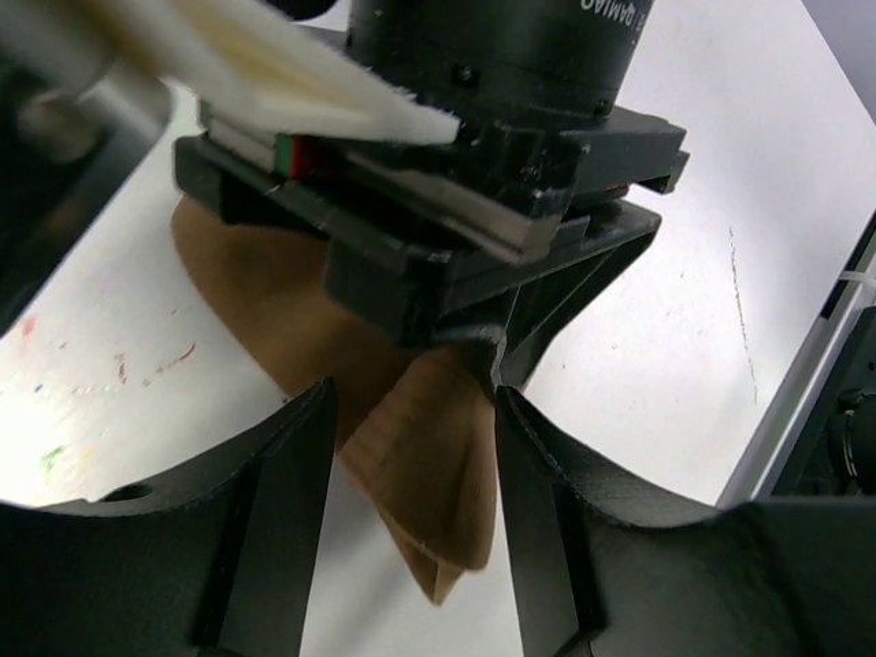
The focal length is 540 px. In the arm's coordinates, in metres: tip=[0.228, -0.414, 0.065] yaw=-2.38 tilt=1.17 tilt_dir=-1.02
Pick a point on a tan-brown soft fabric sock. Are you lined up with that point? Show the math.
Tan-brown soft fabric sock: at (415, 414)
Spot straight below the gripper: (382, 403)
Gap right in the image ≈ 0.008 m
Gap up in the image ≈ -0.003 m
Image right, in the arm's axes = (cos(yaw), sin(yaw)) = (cos(-2.38), sin(-2.38)) = (-0.724, -0.690)
Image up, in the arm's axes = (-sin(yaw), cos(yaw)) = (0.690, -0.724)
Move = gap right · image right + gap up · image up = 0.008 · (-0.724, -0.690) + (-0.003) · (0.690, -0.724) = (-0.008, -0.003) m
Target = tip + move = (0.228, -0.414) + (-0.008, -0.003) = (0.220, -0.417) m
Length of the move = √((-0.008)² + (-0.003)²) = 0.009 m
Lined up (within 0.02 m)? 0.009 < 0.02, so yes
